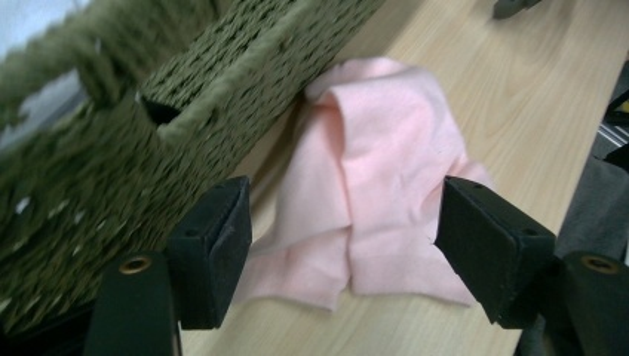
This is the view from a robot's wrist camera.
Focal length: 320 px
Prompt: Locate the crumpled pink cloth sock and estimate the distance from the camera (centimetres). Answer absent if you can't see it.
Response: x=379, y=184, 18 centimeters

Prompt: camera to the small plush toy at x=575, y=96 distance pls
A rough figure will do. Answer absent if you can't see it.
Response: absent

